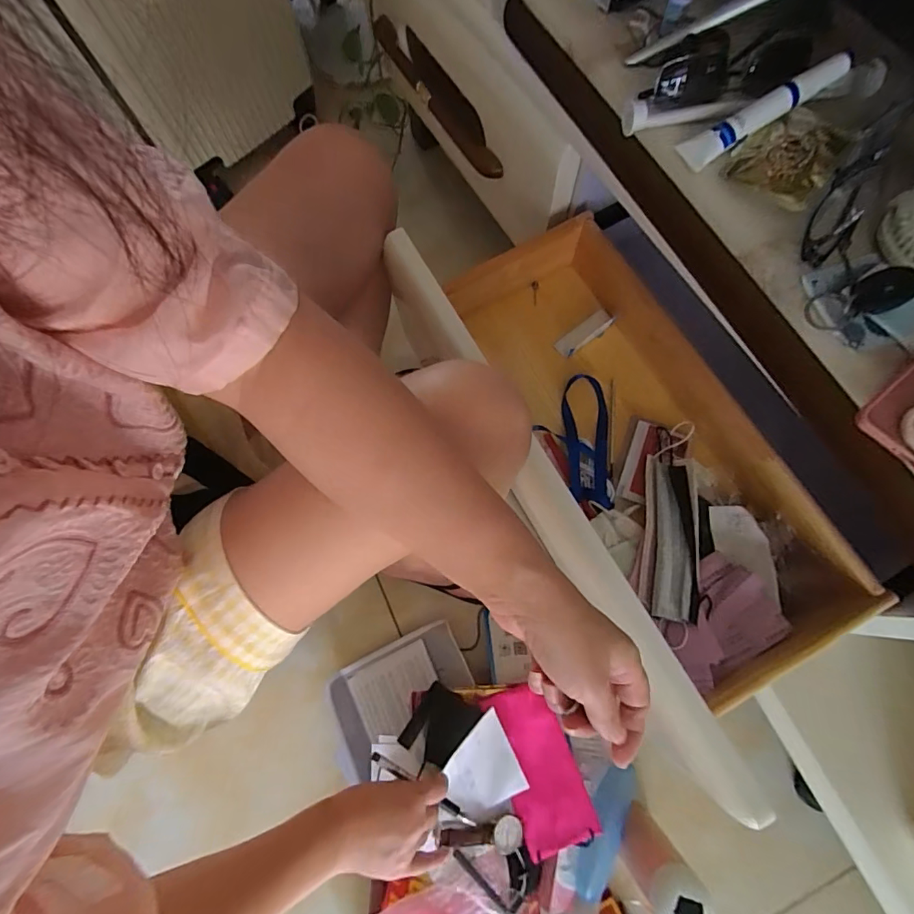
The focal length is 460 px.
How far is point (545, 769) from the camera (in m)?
0.559
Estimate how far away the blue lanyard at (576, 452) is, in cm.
56.7
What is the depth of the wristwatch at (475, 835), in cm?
52.9
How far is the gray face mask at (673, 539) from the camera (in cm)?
51.1
